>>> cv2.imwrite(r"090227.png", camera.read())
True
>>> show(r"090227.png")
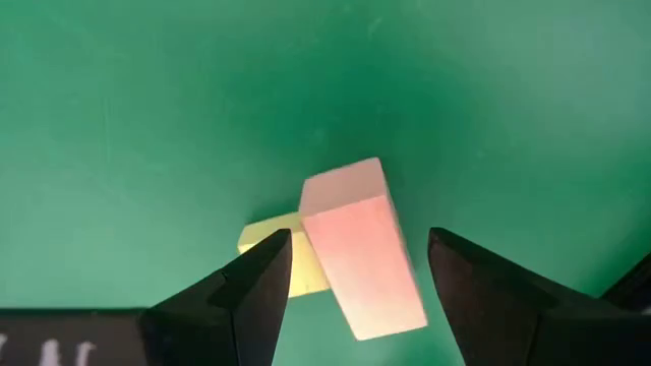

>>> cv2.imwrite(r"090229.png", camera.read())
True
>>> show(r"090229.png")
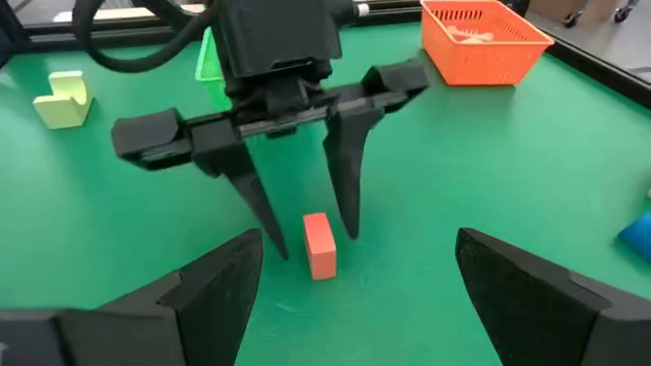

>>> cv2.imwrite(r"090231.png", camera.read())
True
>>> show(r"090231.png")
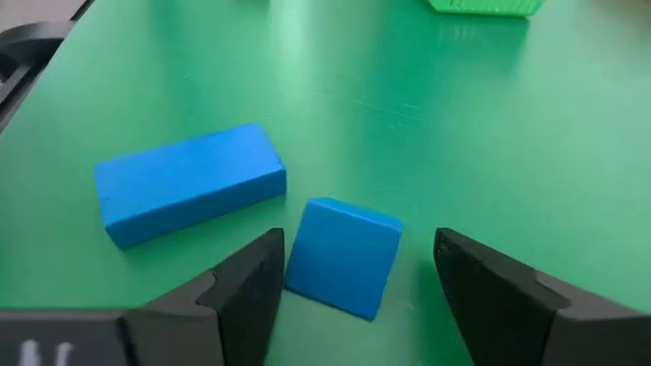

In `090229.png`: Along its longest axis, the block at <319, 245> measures 1.6 inches.
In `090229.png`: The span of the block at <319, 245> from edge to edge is 0.7 inches.
